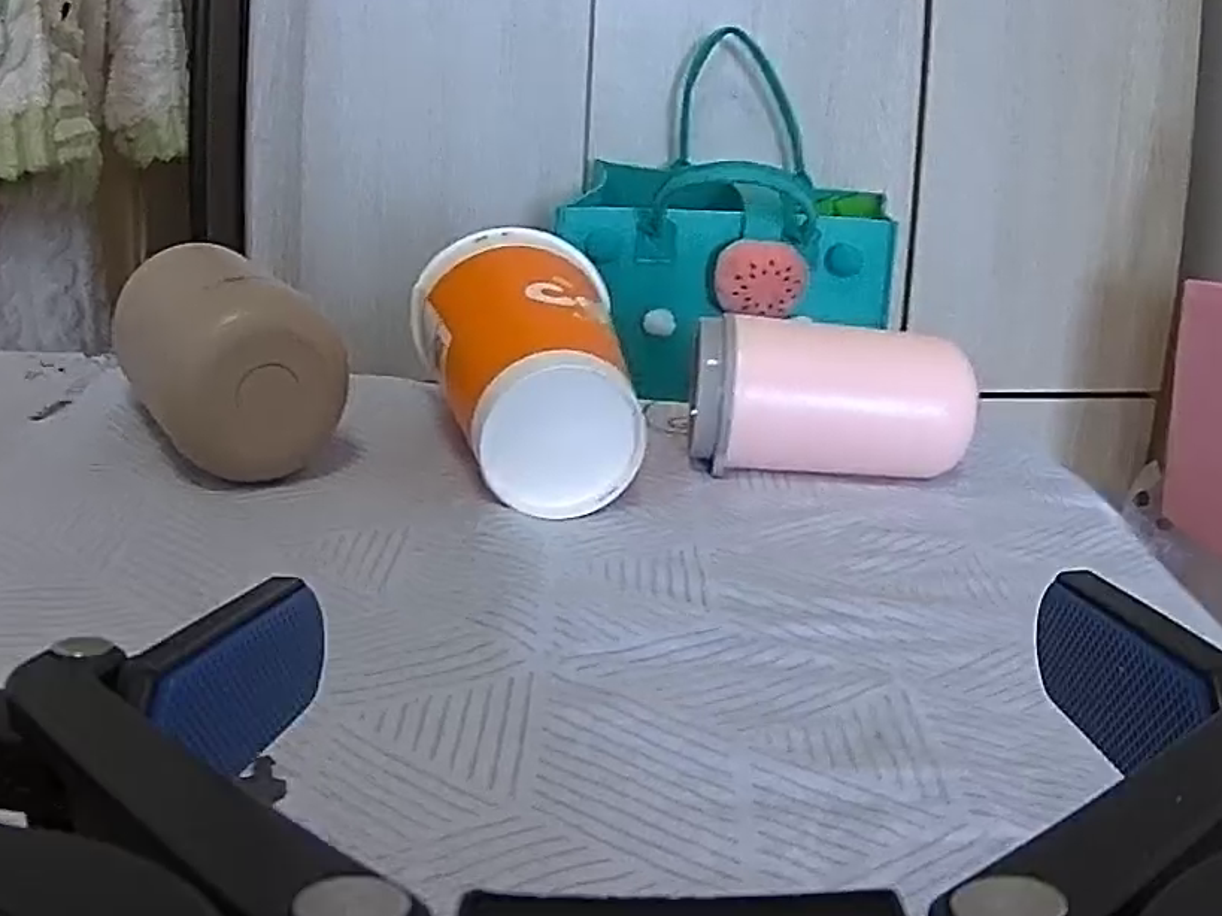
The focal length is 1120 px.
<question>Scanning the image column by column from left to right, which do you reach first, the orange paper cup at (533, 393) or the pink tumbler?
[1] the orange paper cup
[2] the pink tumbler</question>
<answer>1</answer>
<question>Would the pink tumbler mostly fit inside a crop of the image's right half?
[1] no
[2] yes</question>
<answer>2</answer>
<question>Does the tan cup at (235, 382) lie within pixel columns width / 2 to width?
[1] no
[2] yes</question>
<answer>1</answer>
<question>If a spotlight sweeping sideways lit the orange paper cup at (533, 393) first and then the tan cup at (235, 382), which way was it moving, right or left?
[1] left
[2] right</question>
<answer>1</answer>
